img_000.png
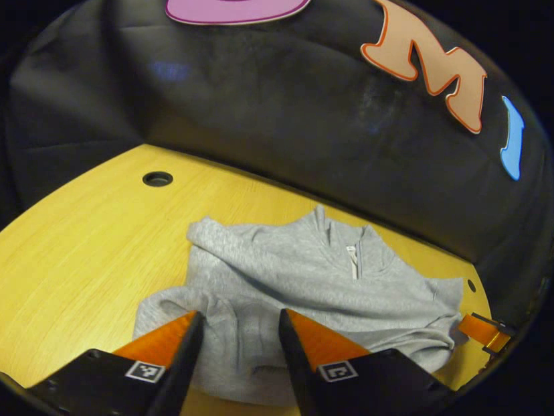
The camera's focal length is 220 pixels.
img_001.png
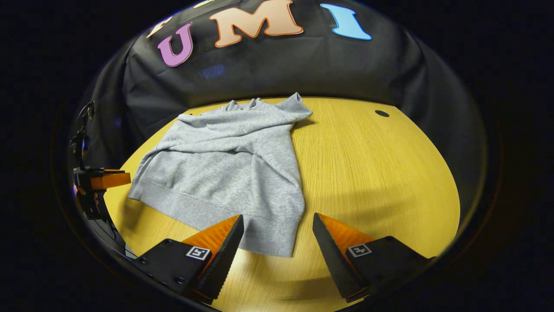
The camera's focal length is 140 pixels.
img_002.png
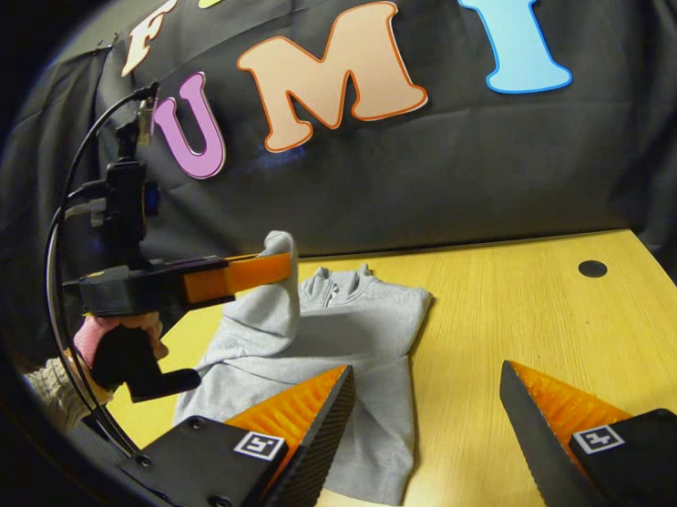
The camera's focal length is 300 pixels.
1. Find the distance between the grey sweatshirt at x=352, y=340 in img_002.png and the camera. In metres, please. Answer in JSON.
{"value_m": 0.462}
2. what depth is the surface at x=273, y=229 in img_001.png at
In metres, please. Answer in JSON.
{"value_m": 0.149}
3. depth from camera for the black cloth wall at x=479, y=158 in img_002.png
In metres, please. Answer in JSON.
{"value_m": 0.504}
